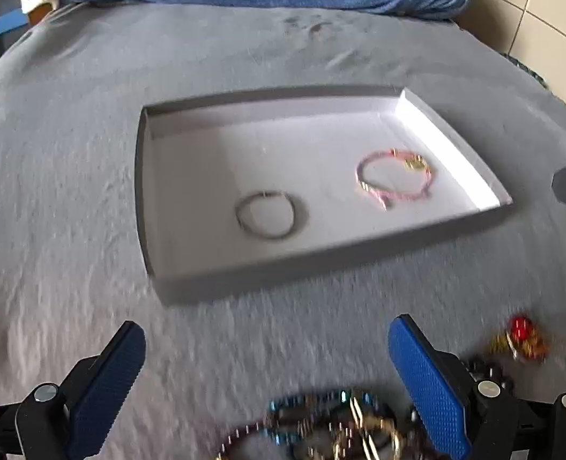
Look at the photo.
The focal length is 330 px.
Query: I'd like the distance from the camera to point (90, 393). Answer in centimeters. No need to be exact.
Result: 7cm
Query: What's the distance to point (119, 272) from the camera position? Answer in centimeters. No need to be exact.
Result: 20cm
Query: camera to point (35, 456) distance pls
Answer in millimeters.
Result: 41mm
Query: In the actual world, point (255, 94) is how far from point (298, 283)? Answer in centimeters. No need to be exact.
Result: 19cm
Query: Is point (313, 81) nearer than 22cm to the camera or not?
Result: no
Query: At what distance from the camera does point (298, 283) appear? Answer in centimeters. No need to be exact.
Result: 21cm
